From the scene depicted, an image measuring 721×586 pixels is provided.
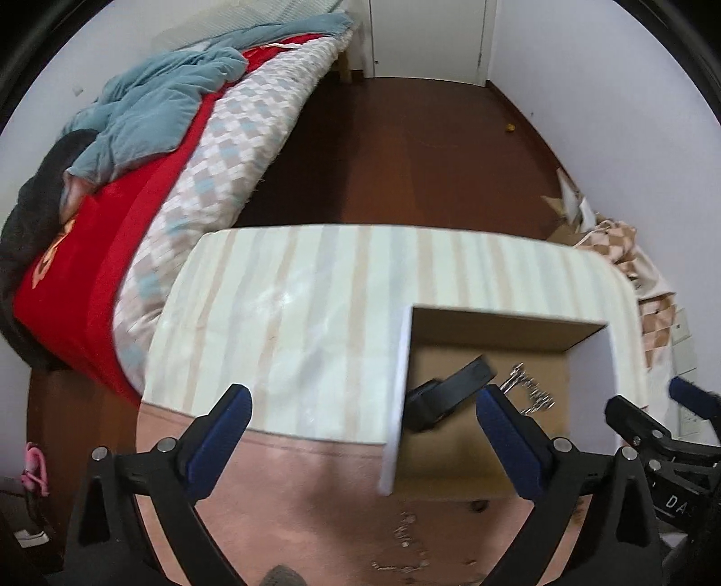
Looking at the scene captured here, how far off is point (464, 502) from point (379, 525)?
0.238 feet

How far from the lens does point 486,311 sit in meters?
0.173

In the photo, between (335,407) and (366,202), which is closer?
(335,407)

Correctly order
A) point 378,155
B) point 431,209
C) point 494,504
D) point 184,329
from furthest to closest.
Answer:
point 378,155 > point 431,209 > point 184,329 > point 494,504

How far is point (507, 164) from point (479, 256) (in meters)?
1.099

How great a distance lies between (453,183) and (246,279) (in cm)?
94.8

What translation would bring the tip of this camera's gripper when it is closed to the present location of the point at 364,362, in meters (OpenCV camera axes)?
(0.001, 0.014, 0.103)

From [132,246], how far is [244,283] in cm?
18.0

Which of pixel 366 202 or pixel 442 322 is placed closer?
pixel 442 322

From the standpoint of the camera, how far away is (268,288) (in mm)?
271

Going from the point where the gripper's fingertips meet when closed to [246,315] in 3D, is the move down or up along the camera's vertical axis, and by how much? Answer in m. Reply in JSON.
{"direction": "up", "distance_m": 0.025}

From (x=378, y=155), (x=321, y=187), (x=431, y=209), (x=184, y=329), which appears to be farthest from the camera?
(x=378, y=155)

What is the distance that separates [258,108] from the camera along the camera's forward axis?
455mm

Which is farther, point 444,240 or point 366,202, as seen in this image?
point 366,202

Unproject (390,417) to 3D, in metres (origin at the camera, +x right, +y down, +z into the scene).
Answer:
(0.022, 0.091, 0.212)

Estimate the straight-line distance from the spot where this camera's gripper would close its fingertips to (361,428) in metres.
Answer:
0.103

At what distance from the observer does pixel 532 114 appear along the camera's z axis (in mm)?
1054

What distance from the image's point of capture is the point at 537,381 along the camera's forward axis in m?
0.212

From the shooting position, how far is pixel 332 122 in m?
1.223

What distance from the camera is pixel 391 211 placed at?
35.62 inches

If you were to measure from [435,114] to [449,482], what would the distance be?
164.5 cm

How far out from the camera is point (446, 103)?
1.323 metres

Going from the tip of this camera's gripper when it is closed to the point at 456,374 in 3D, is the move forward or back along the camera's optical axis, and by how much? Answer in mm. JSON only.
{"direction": "forward", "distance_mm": 42}

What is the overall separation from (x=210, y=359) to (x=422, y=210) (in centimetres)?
84.3

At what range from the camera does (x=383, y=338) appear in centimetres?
24.2

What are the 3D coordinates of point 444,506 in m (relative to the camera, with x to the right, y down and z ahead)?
(0.066, 0.164, 0.176)

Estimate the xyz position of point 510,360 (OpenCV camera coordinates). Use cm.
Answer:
(13.4, 5.0, 22.3)
